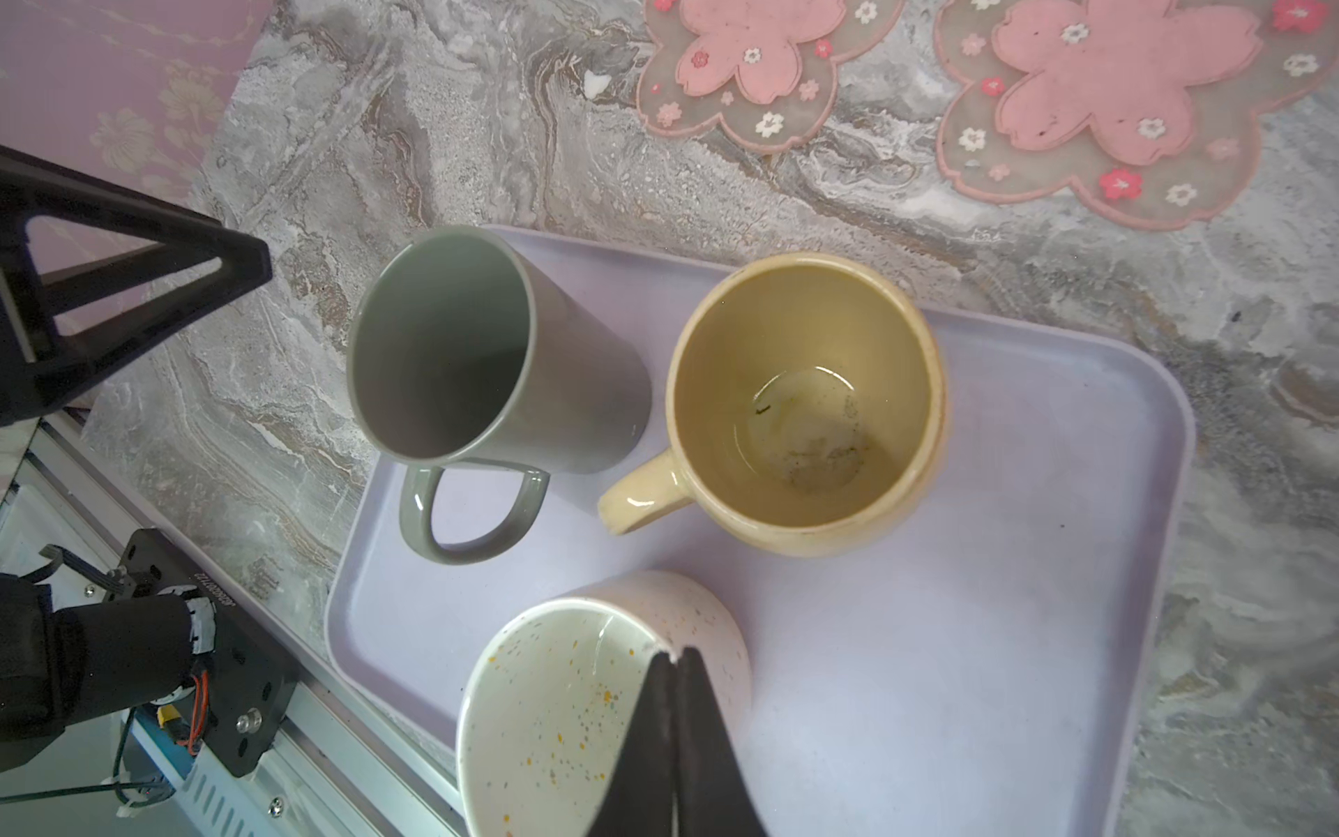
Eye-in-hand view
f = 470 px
Width-wise, the rounded beige mug at (806, 399) comes in at 0.086 m.
The distance from the camera to the rounded beige mug at (806, 399) is 0.229 m.
